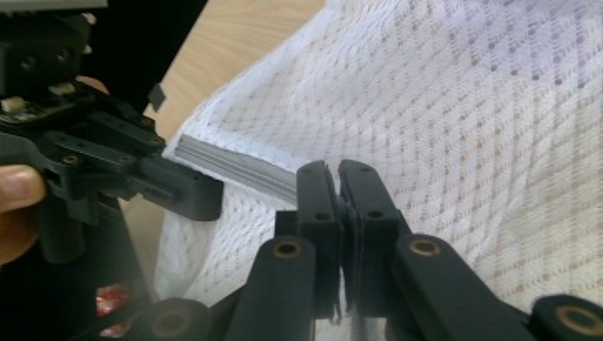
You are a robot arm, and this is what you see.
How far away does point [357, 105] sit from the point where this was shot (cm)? It's 16.9 centimeters away.
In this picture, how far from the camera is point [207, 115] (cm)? About 16.3 centimeters.
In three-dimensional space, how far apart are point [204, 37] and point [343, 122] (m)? Estimated: 0.271 meters.
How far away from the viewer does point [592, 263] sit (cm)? Roughly 10.3 centimeters from the viewpoint.
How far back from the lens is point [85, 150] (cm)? Roughly 15.2 centimeters from the viewpoint.
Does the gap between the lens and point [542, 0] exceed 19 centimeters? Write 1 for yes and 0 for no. 0
